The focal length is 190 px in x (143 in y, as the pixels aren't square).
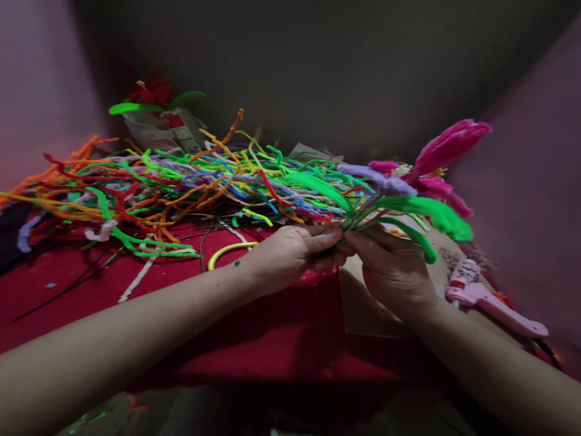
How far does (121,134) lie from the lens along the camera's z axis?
428 millimetres

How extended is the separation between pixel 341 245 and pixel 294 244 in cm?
5.4

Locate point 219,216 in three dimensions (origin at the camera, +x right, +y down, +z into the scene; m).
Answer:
(-0.121, -0.004, 0.329)

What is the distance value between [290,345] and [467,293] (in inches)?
9.87

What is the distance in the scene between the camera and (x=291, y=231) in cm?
19.3

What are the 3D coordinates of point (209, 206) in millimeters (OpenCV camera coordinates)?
(-143, -27, 345)

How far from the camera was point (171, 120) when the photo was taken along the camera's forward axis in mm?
414

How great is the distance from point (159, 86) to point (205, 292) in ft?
1.731

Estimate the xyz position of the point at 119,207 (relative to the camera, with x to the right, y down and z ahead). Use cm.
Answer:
(-21.5, -1.7, 24.9)

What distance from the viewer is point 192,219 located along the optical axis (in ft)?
1.058

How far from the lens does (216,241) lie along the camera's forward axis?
29.4cm

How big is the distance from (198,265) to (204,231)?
0.227 ft

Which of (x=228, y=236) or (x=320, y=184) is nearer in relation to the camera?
(x=320, y=184)

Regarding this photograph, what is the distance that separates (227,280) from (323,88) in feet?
2.546

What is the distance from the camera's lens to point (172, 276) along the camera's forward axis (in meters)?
0.241

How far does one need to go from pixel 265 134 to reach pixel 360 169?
0.447m

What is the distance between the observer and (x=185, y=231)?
0.983 ft

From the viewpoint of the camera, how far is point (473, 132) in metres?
0.124

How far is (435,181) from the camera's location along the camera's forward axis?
0.419ft

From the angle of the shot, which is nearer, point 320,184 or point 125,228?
point 320,184
